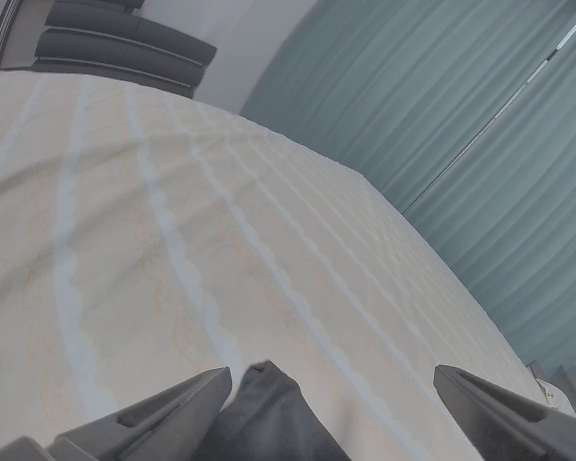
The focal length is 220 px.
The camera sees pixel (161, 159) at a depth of 23.3 cm.
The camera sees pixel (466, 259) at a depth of 98.0 cm.
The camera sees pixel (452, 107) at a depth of 98.5 cm.
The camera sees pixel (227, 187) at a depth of 26.3 cm.
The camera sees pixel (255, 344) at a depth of 13.4 cm.
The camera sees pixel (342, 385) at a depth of 13.6 cm.
